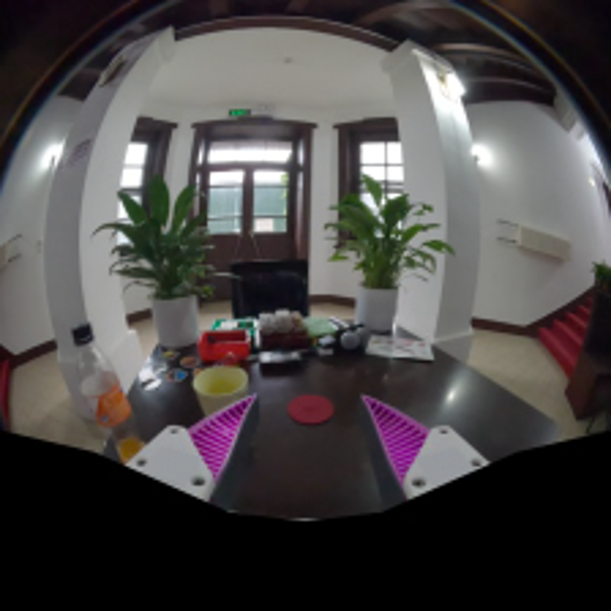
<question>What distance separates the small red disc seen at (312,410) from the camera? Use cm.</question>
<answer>approximately 43.2cm</answer>
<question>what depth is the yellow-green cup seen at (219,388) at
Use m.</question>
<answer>approximately 0.400m</answer>
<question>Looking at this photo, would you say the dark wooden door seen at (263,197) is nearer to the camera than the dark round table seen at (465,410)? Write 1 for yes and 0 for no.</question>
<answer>0</answer>
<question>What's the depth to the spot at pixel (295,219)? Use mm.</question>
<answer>approximately 3737mm</answer>
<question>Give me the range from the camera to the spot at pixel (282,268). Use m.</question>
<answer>approximately 1.327m</answer>
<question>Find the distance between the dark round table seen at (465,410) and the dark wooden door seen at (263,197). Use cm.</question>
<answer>approximately 389.6cm</answer>
